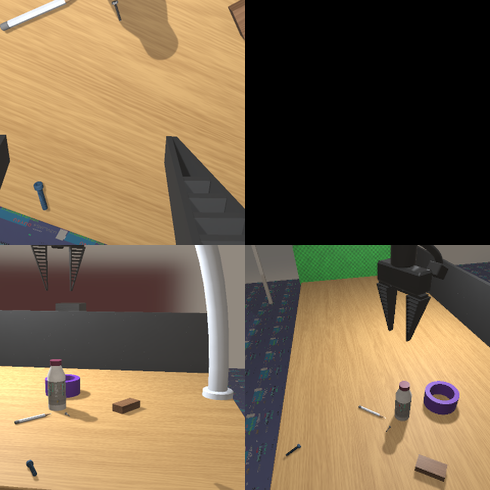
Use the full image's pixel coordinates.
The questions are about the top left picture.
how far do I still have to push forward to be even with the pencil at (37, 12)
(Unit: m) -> 0.299 m.
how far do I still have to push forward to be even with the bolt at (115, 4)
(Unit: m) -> 0.301 m.
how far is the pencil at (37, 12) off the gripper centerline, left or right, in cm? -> Left: 7.5 cm.
